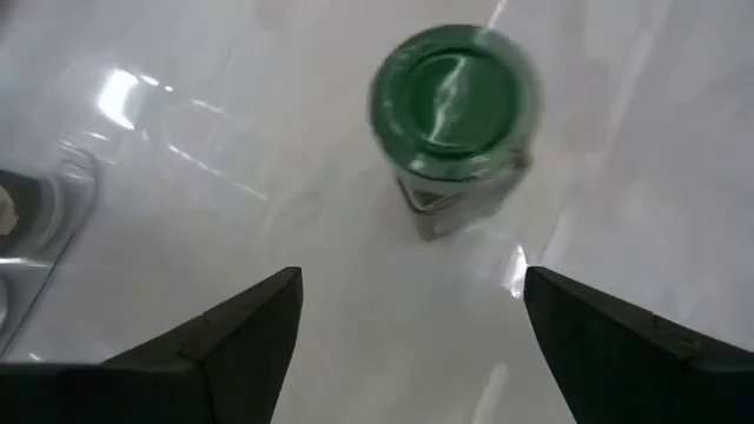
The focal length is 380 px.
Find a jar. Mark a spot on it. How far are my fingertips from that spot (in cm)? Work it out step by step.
Where the fingertips would meet: at (415, 282), depth ~ 11.0 cm
Jar: at (454, 106), depth ~ 9.8 cm
Ahead = object depth - fingertip depth = 9.8 - 11.0 = -1.2 cm
Right of the fingertips ~ 0.9 cm
Down from the fingertips ~ -4.7 cm
Distance = sqrt(ahead**2 + right**2 + down**2) = sqrt((-1.2)**2 + 0.9**2 + (-4.7)**2) = 4.9 cm
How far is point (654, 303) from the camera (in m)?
0.181
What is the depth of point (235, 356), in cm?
6.8
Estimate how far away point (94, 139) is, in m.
0.244
